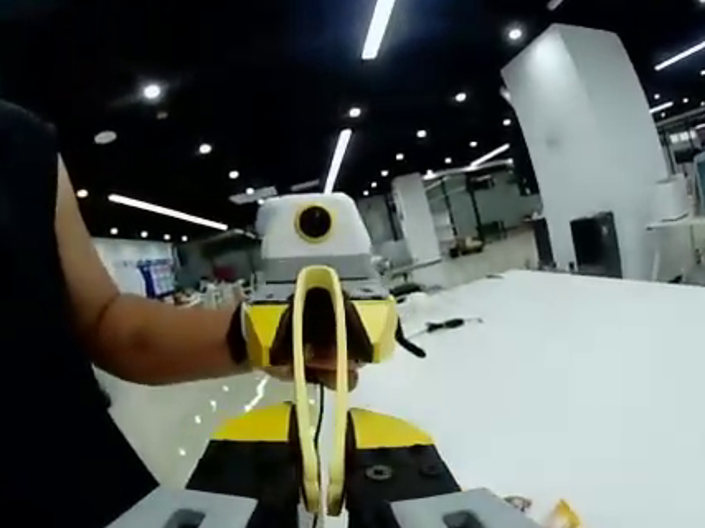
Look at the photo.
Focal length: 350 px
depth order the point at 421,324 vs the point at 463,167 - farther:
The point at 463,167.
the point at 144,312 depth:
0.33 m.
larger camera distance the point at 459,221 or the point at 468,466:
The point at 459,221.
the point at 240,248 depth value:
5.32 m.
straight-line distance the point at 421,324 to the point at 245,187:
4.66 m.
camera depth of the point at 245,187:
5.30 m.
